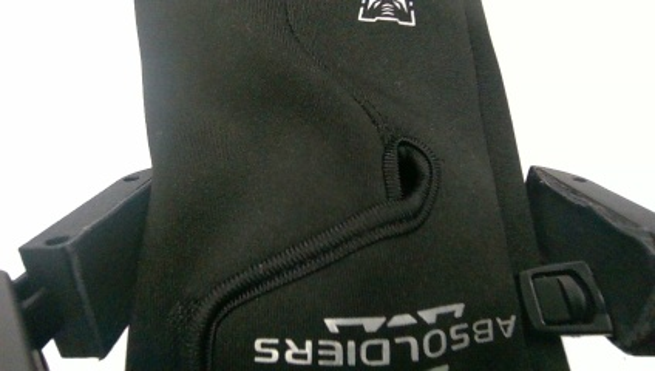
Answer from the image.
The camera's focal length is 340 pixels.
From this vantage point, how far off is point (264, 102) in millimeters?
around 76mm
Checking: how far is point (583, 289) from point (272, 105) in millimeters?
around 75mm
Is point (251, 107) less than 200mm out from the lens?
yes
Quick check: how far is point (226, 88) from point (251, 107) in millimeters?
around 7mm
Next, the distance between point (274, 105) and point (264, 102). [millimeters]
around 2mm
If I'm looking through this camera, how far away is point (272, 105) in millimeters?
around 76mm
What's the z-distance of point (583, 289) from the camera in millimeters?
around 66mm
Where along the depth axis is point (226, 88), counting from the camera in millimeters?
around 77mm
